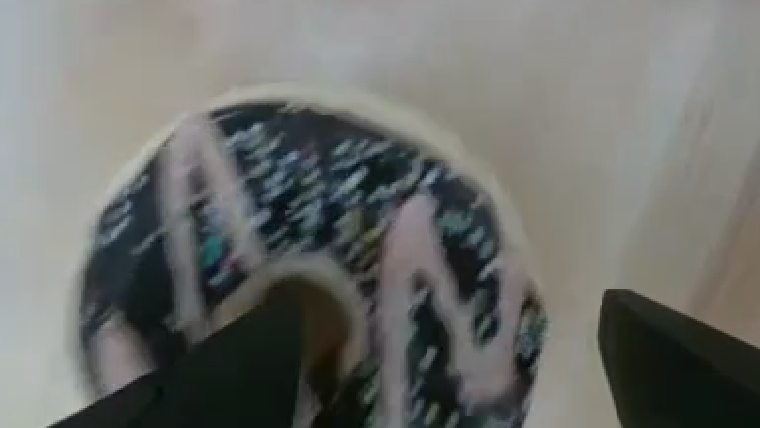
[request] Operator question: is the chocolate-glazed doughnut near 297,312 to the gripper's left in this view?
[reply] Yes
